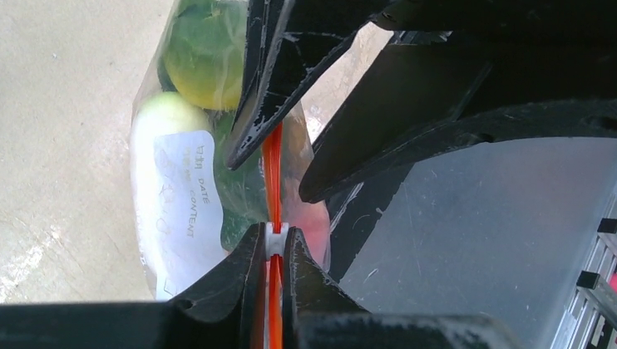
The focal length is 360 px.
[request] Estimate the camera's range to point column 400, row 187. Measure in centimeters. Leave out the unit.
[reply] 45.9
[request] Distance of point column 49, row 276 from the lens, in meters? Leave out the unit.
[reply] 0.296
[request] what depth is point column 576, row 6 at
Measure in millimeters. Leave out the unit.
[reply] 74
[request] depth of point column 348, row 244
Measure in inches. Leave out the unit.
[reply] 16.6
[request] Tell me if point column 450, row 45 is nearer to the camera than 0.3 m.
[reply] Yes
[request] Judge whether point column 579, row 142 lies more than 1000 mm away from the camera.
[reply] No
